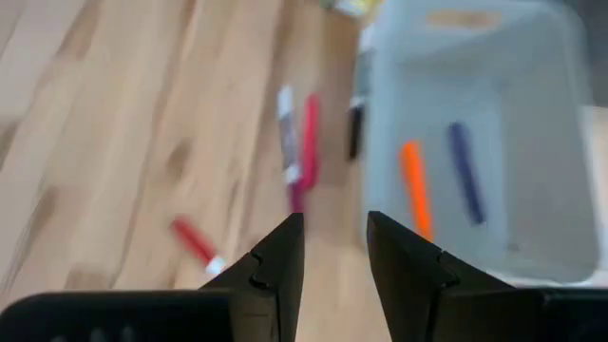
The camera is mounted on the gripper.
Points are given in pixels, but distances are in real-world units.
Between the point at (539, 85) and the point at (235, 309), the distance is 29.8 centimeters.
Out of the point at (393, 300) and the point at (278, 35), closest to the camera is the point at (393, 300).
A straight line from the point at (381, 217) to the point at (361, 176) would be 16.8 centimeters long.
